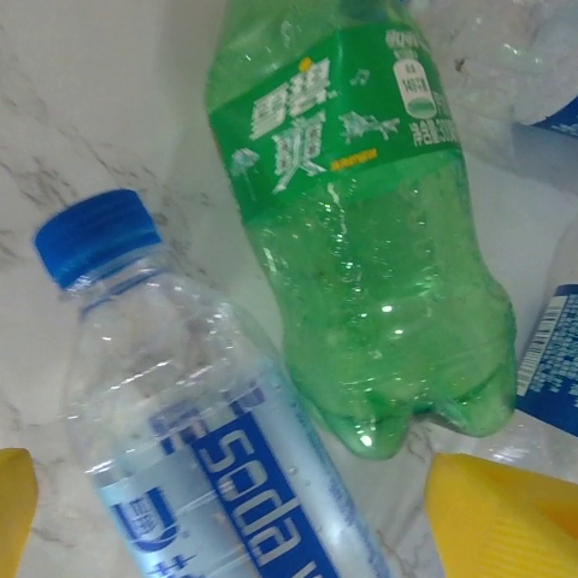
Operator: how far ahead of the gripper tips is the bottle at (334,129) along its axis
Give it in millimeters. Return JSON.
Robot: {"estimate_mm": 40}
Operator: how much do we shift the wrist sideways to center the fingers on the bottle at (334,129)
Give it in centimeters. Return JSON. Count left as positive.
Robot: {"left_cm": -2}
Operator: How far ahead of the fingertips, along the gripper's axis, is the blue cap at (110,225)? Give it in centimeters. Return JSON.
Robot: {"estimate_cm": 5}
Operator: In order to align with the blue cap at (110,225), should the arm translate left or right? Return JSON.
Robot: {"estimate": "left"}
